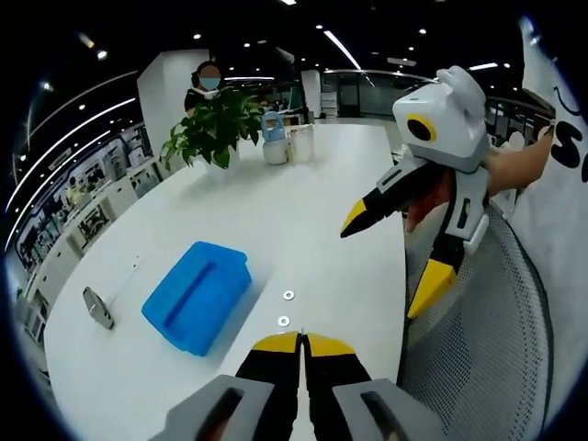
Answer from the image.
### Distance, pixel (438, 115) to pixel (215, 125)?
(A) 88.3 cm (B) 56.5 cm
(B) 56.5 cm

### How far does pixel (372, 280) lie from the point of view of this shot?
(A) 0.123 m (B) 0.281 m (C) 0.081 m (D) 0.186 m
(B) 0.281 m

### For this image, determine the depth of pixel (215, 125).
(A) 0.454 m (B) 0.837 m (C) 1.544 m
(A) 0.454 m

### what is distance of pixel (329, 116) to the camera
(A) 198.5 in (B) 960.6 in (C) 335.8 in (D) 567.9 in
(A) 198.5 in

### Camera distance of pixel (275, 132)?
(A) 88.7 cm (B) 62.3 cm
(B) 62.3 cm

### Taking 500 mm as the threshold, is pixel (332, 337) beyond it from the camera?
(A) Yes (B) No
(B) No

